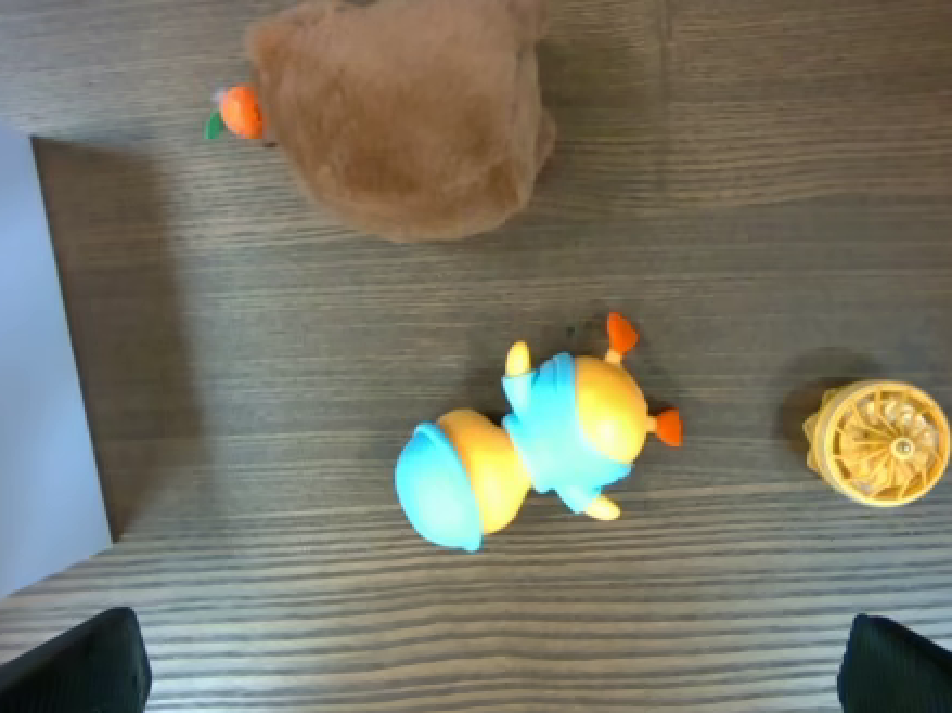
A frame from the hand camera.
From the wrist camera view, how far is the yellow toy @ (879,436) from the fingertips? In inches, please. About 9 inches.
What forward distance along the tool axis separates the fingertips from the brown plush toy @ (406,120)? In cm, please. About 16 centimetres.
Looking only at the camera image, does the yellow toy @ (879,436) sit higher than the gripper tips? Yes.
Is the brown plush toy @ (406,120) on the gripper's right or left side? Left.
